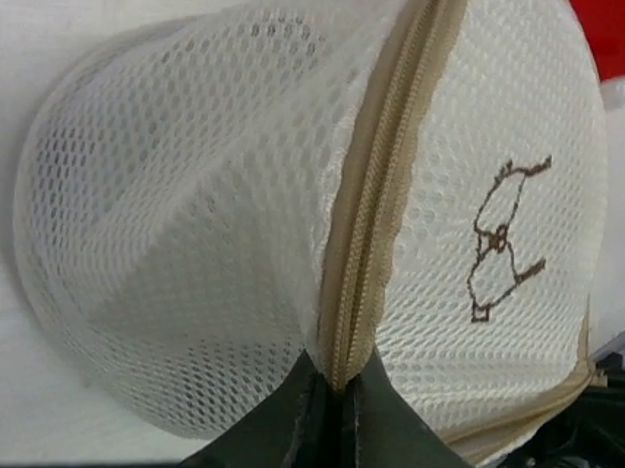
Give me the depth of the surface at (376, 37). Measure in mm. Digits only.
Answer: 116
Is the surface at (22, 370) nearer to the point the photo was taken from than the surface at (95, 87)? Answer yes or no.
Answer: no
depth from camera for the surface at (72, 246)
Measure in mm. Digits only.
Answer: 187
Estimate the camera's range to the surface at (18, 79). Measure in mm. Digits only.
Answer: 211
What is the depth value of the surface at (624, 338) (mm)? Digits only.
Answer: 592
Estimate the camera's range to the surface at (495, 54). Measure in mm. Digits only.
Answer: 132
